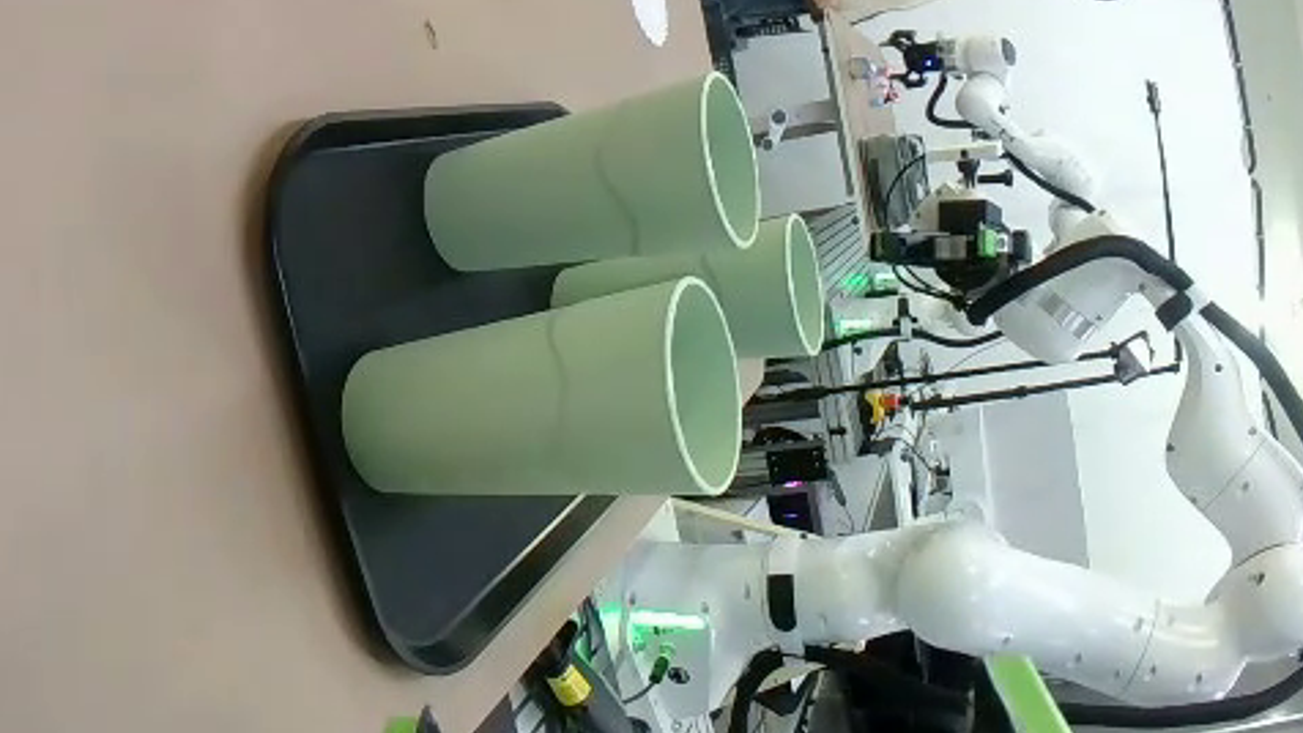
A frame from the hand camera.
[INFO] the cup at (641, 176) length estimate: 165 millimeters.
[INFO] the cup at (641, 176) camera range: 425 millimeters.
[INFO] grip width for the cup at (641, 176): 67 millimeters.
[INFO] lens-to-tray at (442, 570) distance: 460 millimeters.
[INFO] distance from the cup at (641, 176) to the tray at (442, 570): 212 millimeters.
